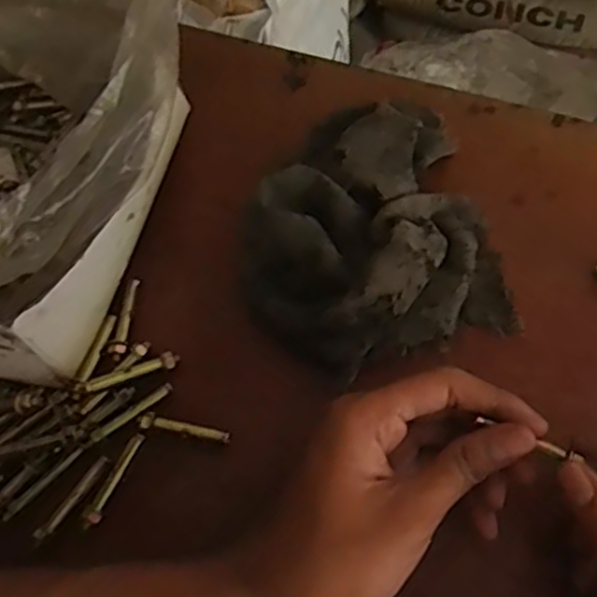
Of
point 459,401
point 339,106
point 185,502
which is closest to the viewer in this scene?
point 459,401

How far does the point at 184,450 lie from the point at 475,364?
0.157m

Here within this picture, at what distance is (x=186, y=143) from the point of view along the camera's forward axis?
1.457 ft

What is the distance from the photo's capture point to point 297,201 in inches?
14.54

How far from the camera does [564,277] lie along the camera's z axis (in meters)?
0.384

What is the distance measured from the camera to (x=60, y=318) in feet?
1.179

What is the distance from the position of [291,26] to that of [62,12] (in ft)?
0.938

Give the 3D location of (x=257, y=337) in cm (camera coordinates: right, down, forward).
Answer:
(-1.9, 1.9, 37.3)

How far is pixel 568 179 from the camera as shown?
40.6cm

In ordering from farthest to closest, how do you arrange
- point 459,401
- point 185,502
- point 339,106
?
point 339,106 → point 185,502 → point 459,401

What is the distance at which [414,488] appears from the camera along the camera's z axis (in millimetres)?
293

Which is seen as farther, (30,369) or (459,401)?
(30,369)

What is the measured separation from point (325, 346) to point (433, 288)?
0.067m

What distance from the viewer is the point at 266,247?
1.217ft

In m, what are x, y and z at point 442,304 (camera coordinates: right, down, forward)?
(0.079, 0.002, 0.371)

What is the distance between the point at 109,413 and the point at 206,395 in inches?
1.94

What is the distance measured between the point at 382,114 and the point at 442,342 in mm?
142

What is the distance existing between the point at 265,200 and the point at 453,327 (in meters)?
0.120

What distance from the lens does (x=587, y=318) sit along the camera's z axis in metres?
0.376

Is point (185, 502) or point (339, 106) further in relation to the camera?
point (339, 106)

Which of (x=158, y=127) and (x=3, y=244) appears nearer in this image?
(x=3, y=244)

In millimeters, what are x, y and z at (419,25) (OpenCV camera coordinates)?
(202, -451, 1100)

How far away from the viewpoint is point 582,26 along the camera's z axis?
1.001 m
